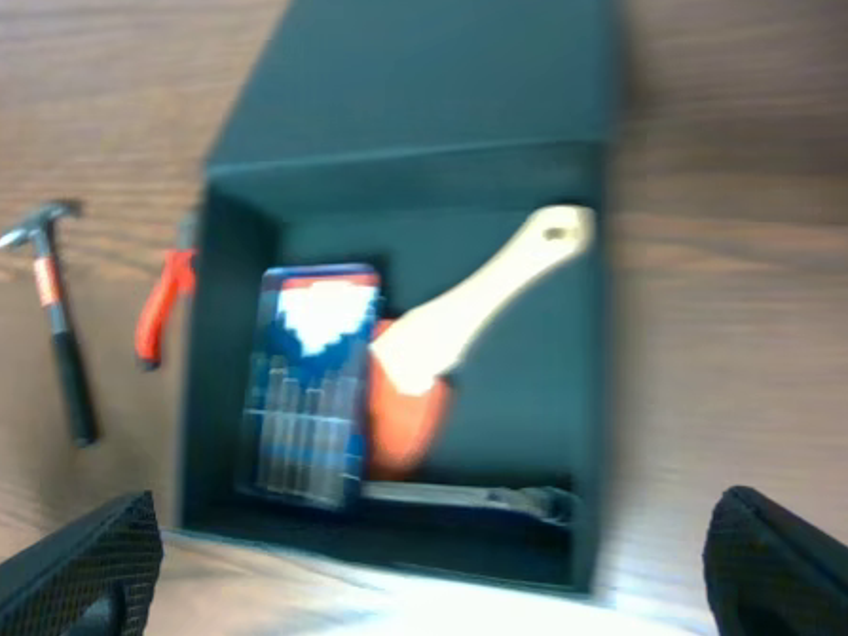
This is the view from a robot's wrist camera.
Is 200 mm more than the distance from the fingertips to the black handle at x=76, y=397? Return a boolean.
False
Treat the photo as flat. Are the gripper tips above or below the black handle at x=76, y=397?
Below
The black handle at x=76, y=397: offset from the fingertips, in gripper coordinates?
Left: 221 mm, down: 151 mm and forward: 284 mm
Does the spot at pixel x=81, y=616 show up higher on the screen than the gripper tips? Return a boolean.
False
